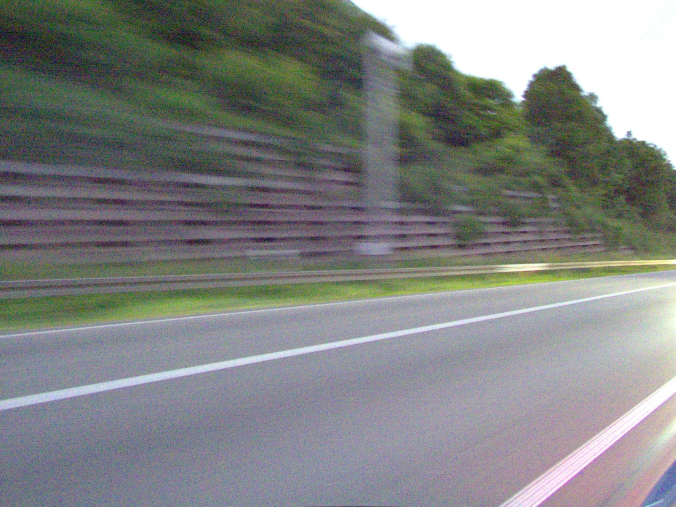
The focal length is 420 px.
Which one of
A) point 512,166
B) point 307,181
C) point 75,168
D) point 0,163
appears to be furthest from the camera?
point 512,166

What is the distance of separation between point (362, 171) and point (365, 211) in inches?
71.7

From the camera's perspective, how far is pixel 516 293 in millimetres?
13256

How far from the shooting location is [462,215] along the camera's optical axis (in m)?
22.7

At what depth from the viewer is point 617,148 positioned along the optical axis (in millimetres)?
59906

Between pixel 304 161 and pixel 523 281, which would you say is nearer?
pixel 304 161

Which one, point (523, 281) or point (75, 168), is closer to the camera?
point (75, 168)

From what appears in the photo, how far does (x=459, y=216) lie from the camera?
2261cm

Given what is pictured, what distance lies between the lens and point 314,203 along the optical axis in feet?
55.3

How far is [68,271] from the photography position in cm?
1024

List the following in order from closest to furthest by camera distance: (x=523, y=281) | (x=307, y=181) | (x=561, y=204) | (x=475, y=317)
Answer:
(x=475, y=317)
(x=307, y=181)
(x=523, y=281)
(x=561, y=204)

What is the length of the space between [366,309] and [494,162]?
20952 millimetres

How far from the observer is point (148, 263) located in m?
11.5

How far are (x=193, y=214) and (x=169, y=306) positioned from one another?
5.29 metres

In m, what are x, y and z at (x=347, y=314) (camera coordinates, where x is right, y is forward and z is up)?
(0.22, 9.15, -1.27)

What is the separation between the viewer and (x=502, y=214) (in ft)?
83.2

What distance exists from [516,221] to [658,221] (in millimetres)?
50800

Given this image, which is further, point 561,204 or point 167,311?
point 561,204

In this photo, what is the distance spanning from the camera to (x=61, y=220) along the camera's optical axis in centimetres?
1165

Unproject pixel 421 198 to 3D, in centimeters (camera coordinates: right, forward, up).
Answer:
(413, 2054, 262)

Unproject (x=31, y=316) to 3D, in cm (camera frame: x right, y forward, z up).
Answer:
(-561, 795, -111)

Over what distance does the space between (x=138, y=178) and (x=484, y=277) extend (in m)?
13.2

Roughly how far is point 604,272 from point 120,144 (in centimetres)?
2531
